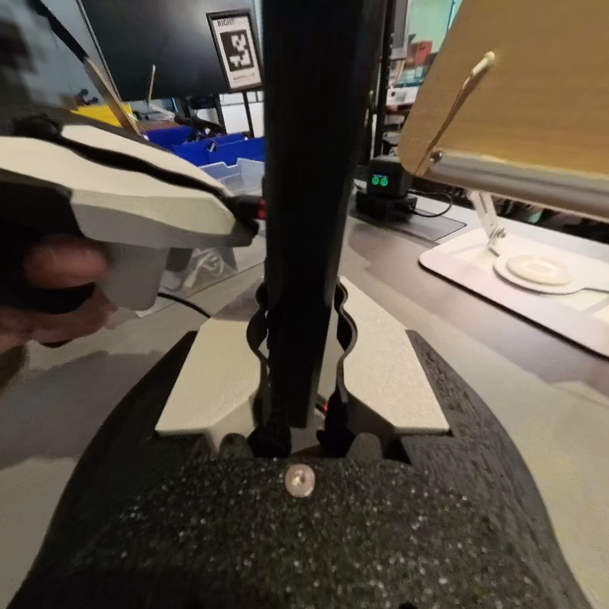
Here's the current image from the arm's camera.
From the camera's point of view, is the spot at (113,24) or the plug located at (255,209) farther away? Use a full sentence. Answer: Of the pair the plug located at (255,209) and the spot at (113,24), the one farther out is the spot at (113,24).
Which one's nearer, the spot at (584,330) or the spot at (171,379)? Use a full sentence. Answer: Of the two, the spot at (584,330) and the spot at (171,379), the one nearest the camera is the spot at (171,379).
Along the viewing direction, how far away is the spot at (171,366)? Measure in cm. Use a full sentence. Answer: The scene depth at the spot at (171,366) is 7.9cm.
Which is the more faraway one, the spot at (42,235) or the spot at (93,20)? Use a full sentence. Answer: Of the spot at (42,235) and the spot at (93,20), the more distant from the viewpoint is the spot at (93,20).
Let me check the distance from the spot at (42,235) to the plug located at (255,209). Measure in cm. Use a full sentence. Answer: Taking depth into account, the spot at (42,235) and the plug located at (255,209) are 7.2cm apart.
